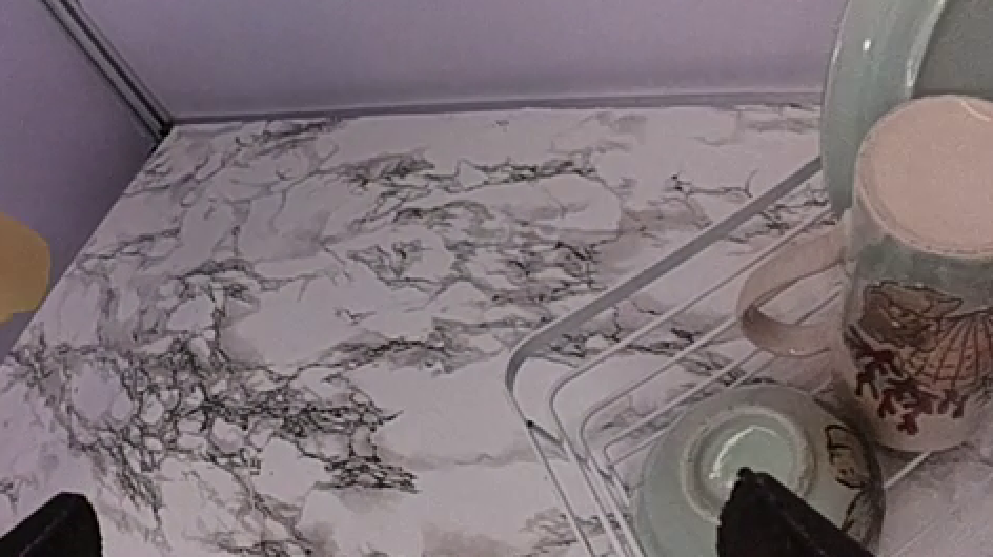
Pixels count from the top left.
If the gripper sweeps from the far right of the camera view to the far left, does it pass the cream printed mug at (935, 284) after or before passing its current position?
before
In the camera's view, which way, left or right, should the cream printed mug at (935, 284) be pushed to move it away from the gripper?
right
